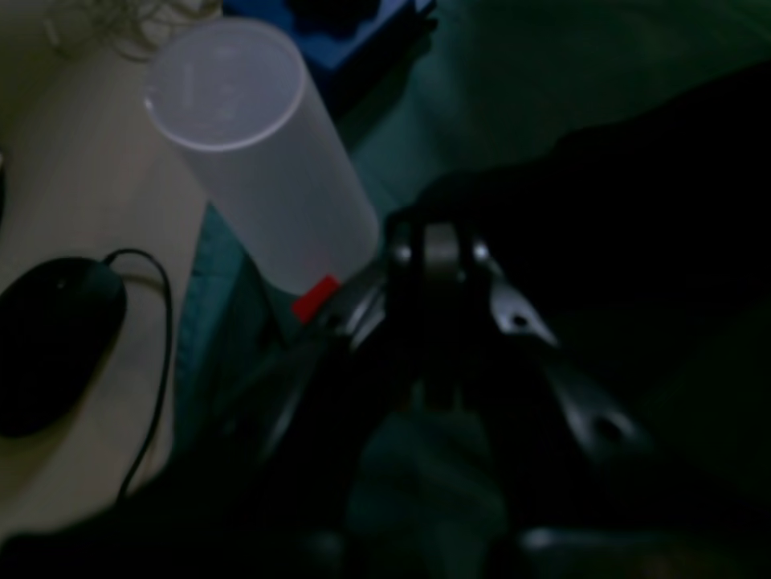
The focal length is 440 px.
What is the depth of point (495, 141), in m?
0.311
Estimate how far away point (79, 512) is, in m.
0.235
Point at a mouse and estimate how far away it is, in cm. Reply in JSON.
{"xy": [39, 337], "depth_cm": 23.8}
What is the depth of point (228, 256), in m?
0.278
